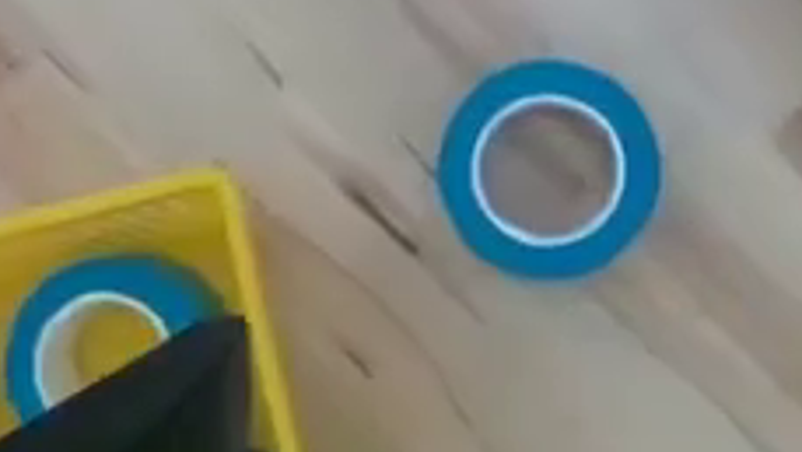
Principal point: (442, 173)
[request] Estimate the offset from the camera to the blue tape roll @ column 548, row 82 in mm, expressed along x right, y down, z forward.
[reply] 29, -26, 314
